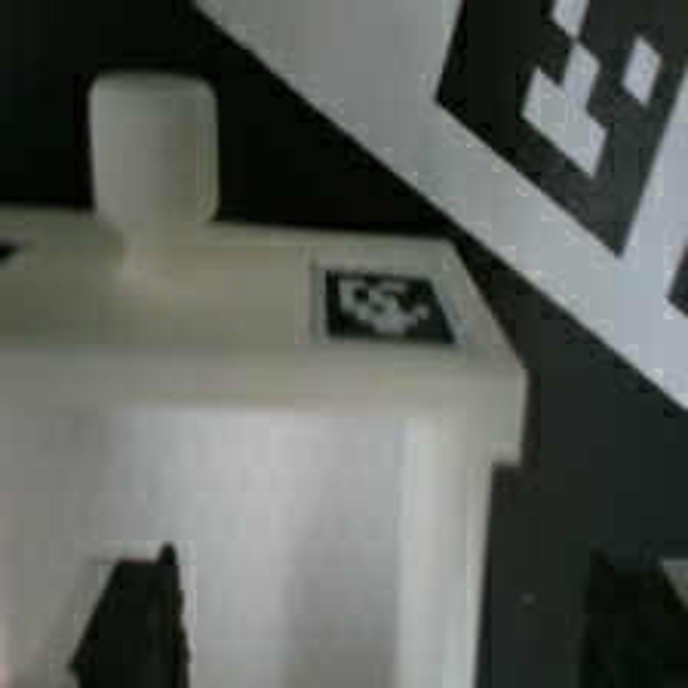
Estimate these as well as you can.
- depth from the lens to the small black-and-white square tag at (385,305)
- roughly 8.4cm
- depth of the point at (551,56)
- roughly 10.5cm
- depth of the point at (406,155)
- roughly 10.7cm
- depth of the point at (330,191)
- roughly 10.8cm
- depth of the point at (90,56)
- roughly 9.9cm
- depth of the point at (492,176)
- roughly 10.9cm
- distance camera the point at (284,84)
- roughly 10.3cm
